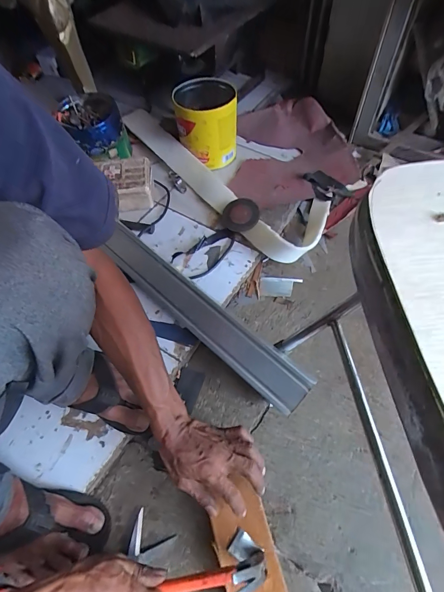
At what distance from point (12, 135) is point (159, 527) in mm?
527

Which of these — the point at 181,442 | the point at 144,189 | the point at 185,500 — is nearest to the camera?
the point at 181,442

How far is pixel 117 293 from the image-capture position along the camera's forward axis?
0.419 metres

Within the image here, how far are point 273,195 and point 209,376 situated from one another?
0.480m

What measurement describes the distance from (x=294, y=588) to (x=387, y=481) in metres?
0.214

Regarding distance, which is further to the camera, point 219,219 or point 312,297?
point 219,219

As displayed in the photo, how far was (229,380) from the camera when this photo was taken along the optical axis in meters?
0.600

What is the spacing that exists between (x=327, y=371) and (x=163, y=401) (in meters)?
0.306

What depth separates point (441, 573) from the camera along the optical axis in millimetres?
448

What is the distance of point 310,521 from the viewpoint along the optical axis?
1.579 feet

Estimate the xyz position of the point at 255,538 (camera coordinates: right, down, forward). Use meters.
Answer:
(0.046, 0.330, 0.450)

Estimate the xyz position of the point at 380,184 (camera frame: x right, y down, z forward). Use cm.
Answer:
(11.1, -7.9, 23.2)

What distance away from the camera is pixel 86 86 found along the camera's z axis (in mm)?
820

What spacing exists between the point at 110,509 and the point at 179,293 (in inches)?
14.24

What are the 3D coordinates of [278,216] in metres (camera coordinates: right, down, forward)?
(0.127, -0.177, 0.740)

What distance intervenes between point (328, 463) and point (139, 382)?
327 mm

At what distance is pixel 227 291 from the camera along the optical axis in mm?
679

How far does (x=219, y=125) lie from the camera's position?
743 millimetres

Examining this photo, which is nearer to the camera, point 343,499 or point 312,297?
point 343,499

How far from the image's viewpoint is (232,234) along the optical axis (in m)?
0.740

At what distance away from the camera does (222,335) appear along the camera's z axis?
58.1cm

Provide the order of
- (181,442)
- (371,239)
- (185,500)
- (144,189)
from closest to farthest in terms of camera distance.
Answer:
(371,239), (181,442), (185,500), (144,189)

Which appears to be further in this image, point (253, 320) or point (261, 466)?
point (253, 320)
